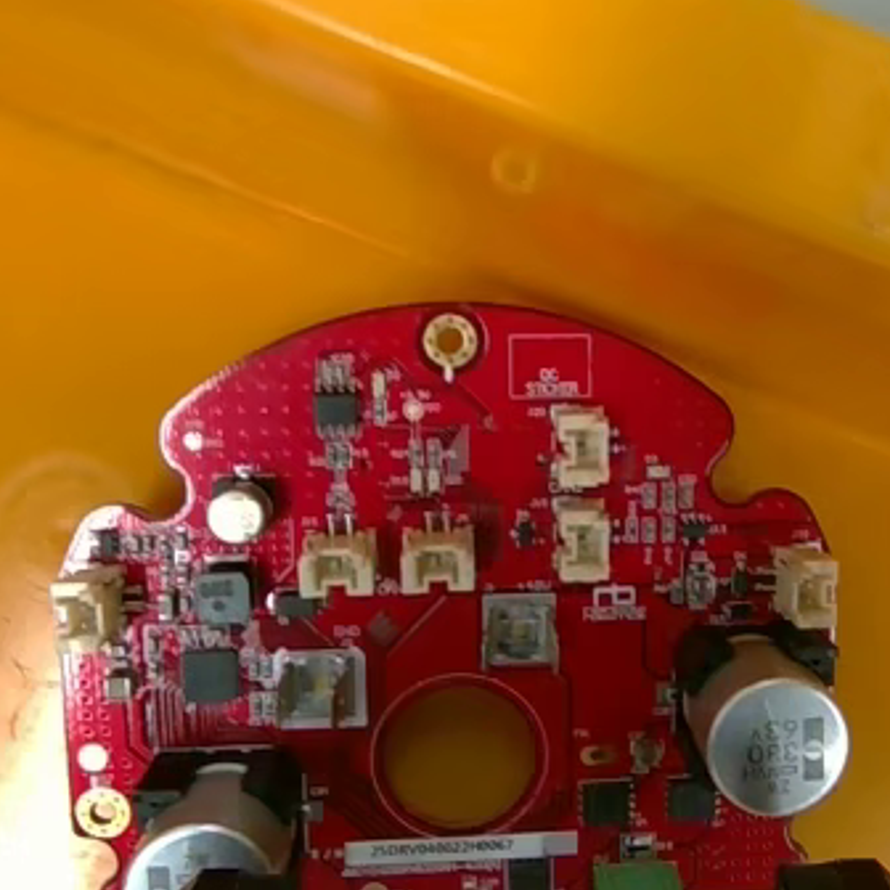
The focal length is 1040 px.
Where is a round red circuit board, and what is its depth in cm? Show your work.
Location: (446, 650)
Edge pixels: (57, 635), (838, 706)
Span in the image = √((838 − 57)² + (706 − 635)²) = 784 px
True span ≈ 8.5 cm
Depth = focal length × true span / span in the image = 1040 × 8.5 / 784 = 11.3 cm
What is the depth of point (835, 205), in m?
0.076
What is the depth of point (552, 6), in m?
0.074
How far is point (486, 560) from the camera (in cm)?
12.2
